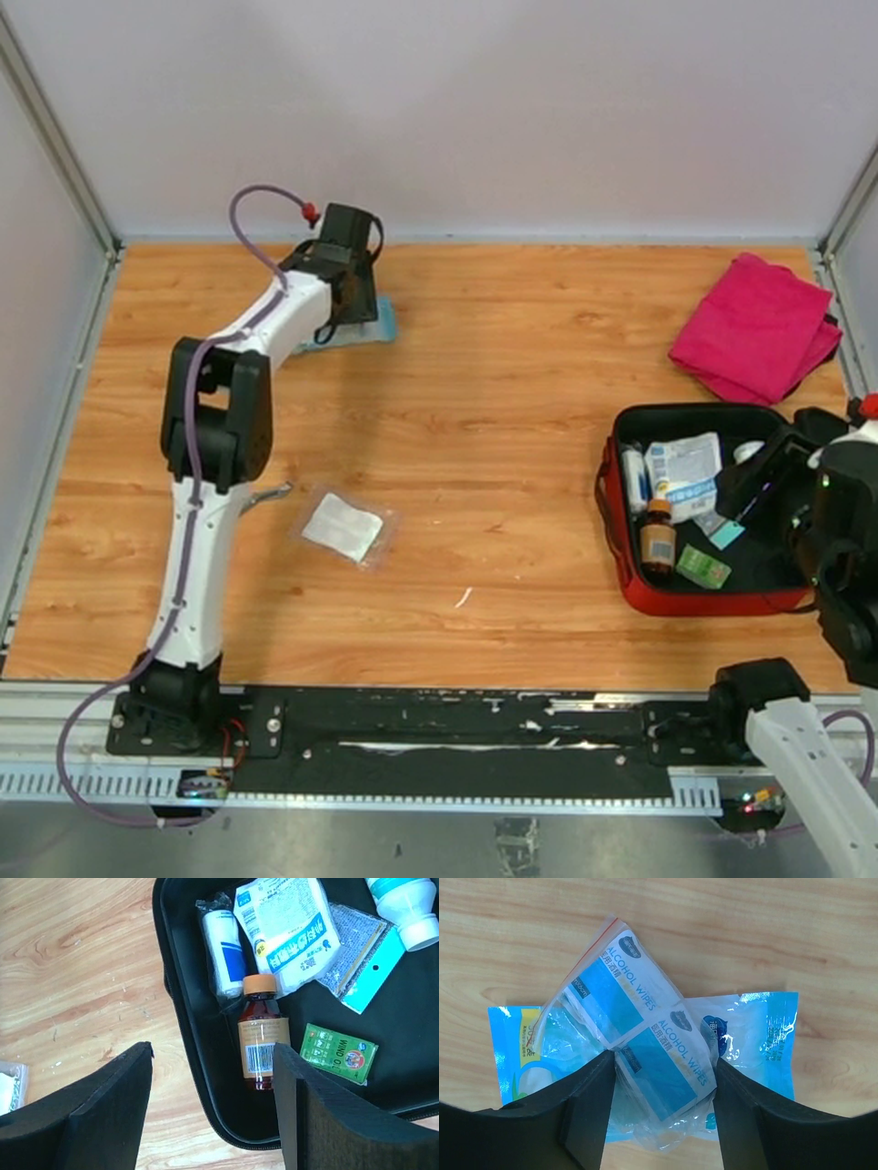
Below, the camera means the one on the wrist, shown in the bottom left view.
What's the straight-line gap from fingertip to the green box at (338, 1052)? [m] 0.201 m, roughly.
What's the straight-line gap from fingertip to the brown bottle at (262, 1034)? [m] 0.180 m, roughly.
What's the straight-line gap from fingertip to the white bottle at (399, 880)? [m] 0.232 m, roughly.
